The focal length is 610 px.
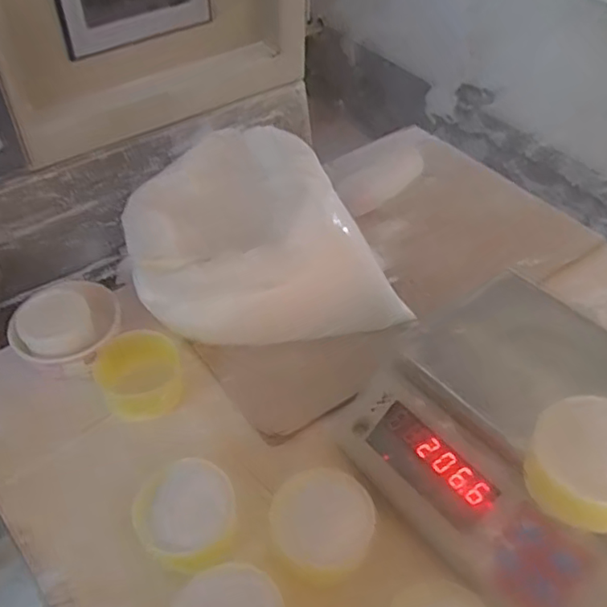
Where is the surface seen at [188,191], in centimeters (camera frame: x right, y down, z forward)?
(-13.0, -12.7, 69.6)

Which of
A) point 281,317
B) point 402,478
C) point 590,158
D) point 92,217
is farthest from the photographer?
point 590,158

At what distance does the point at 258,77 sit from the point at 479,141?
1644 mm

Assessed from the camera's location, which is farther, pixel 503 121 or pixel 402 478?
pixel 503 121

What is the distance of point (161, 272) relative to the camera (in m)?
0.601

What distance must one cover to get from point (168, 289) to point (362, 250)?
0.251 metres

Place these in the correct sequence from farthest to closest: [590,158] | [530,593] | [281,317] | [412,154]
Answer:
[590,158] > [412,154] > [281,317] > [530,593]

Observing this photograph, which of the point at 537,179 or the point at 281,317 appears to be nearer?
the point at 281,317

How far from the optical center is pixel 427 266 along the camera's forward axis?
0.834 meters

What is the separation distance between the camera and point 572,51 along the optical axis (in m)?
1.870

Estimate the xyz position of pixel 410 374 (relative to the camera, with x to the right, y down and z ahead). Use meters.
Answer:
(0.103, 0.068, 0.591)

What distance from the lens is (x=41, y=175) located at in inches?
27.89

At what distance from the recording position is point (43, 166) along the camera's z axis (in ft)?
2.307

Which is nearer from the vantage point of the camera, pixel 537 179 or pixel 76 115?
pixel 76 115

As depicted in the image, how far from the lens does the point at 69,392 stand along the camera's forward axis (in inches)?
26.65

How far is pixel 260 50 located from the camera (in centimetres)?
83.8

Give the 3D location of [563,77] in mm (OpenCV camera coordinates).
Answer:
(824, -715, 1947)

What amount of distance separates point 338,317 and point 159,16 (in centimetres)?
39.7

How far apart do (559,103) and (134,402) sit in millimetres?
1843

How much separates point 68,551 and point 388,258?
525mm

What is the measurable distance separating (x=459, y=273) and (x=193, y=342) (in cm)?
36.9

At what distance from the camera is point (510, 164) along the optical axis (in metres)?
2.284

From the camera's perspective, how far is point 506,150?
225.5 centimetres
